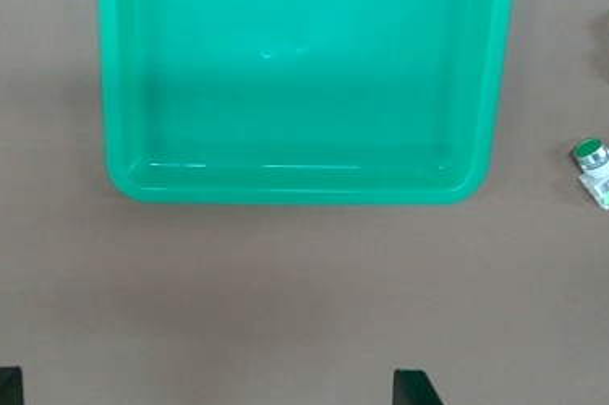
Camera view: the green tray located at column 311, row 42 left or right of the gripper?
right

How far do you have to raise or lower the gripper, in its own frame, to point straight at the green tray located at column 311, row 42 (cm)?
up: 11.8 centimeters

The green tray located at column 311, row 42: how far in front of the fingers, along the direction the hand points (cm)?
38.8 centimeters

